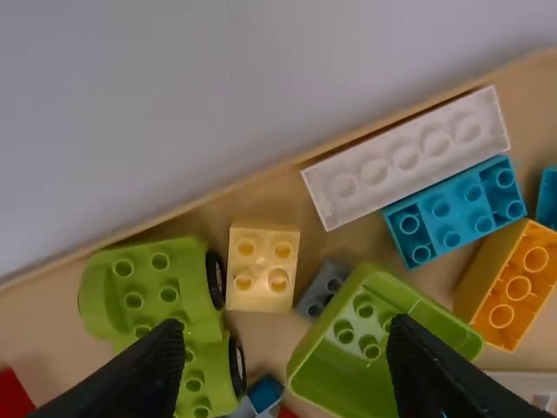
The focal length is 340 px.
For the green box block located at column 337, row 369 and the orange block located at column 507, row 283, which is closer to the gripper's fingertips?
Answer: the green box block
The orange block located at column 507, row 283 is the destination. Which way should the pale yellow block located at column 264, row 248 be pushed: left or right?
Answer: right
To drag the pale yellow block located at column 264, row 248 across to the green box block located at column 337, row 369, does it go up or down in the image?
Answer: down
